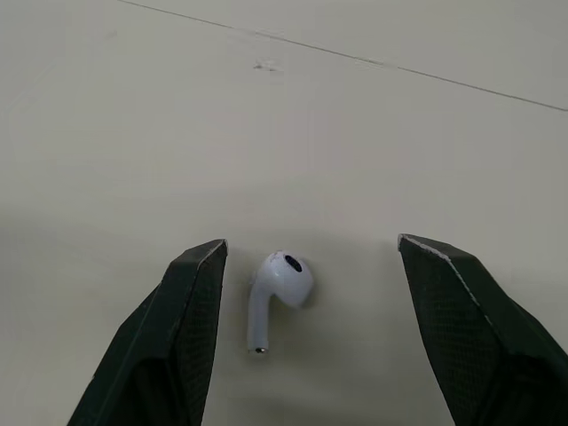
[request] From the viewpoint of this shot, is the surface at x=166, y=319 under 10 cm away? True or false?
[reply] True.
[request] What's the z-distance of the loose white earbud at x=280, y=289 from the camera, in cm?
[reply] About 10.4 cm.
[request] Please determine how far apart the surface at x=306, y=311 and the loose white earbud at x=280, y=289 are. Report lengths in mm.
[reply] About 13 mm.
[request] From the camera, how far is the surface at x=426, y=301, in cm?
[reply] About 8.4 cm.
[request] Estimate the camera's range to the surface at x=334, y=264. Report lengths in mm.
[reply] About 118 mm.
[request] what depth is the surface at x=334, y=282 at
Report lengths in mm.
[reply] About 115 mm.
